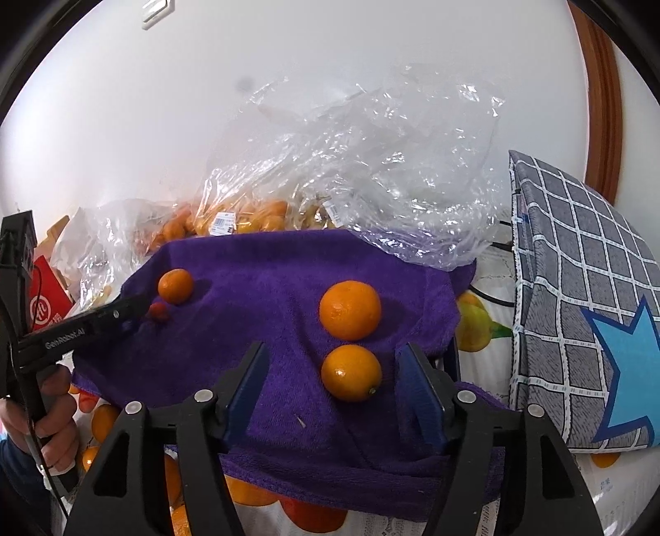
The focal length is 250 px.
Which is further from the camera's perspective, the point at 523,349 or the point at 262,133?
the point at 262,133

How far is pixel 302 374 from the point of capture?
16.1 cm

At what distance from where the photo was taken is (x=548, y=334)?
0.133 m

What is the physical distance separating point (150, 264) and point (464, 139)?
14.46 inches

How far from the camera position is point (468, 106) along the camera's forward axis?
0.483 feet

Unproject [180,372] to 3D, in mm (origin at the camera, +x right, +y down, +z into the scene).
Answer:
(-126, 74, 169)

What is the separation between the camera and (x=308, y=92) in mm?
311

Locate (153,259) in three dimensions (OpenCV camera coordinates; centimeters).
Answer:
(-23.3, -2.8, 26.5)

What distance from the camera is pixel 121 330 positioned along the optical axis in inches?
7.86

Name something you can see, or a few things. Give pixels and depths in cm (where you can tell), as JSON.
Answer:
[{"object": "red fruit", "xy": [159, 311], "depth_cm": 21.4}, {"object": "blue star", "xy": [629, 378]}, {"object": "bigger orange", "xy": [350, 309], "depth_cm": 16.2}, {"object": "small orange", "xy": [351, 372], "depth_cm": 13.2}, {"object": "purple towel", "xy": [264, 289], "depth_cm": 24.0}]

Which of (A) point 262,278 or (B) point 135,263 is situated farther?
(B) point 135,263

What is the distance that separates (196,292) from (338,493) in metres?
0.242

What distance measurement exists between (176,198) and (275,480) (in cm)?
55.0

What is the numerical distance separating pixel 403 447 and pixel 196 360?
0.165 metres

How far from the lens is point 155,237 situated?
338mm

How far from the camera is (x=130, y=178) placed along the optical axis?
17.01 inches

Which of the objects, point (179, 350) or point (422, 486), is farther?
point (179, 350)

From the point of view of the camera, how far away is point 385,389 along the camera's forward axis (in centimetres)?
14.4
